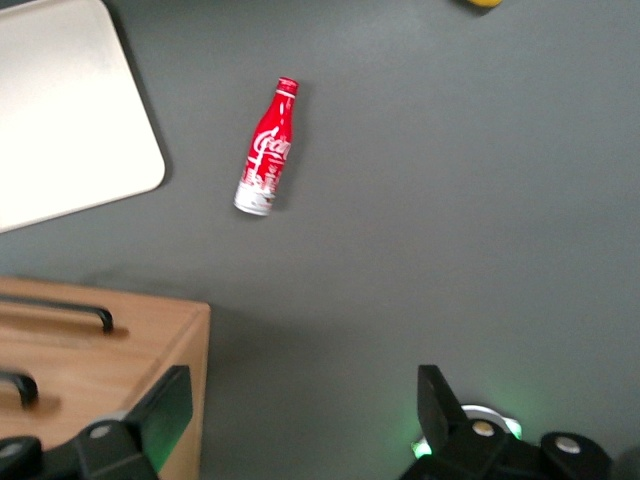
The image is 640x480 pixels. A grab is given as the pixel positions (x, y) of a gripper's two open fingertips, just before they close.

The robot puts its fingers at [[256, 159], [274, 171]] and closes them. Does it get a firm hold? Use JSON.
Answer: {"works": false, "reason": "too_narrow"}

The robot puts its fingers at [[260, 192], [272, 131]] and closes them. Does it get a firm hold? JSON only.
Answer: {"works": false, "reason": "too_narrow"}

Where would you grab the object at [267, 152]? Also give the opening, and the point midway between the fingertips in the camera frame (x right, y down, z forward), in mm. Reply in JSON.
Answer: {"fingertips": [[246, 138], [294, 155]], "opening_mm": 71, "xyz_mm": [-76, -133, 548]}

